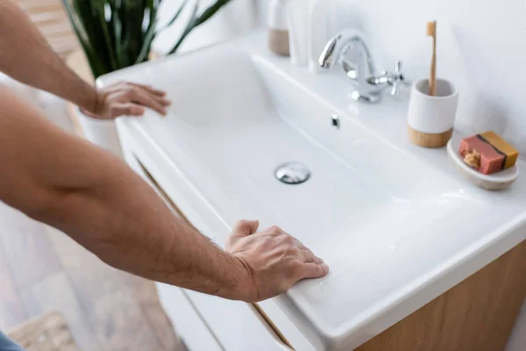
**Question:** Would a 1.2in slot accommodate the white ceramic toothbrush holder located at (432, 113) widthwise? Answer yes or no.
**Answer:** No.

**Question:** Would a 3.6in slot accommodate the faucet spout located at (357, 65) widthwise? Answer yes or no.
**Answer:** Yes.

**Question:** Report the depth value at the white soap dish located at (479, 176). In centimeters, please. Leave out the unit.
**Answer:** 110.0

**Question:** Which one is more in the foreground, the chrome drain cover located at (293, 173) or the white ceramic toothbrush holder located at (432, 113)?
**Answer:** white ceramic toothbrush holder

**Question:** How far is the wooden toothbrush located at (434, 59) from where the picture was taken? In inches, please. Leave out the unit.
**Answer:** 44.9

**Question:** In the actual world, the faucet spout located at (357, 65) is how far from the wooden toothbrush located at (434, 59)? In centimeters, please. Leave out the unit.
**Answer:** 16.6

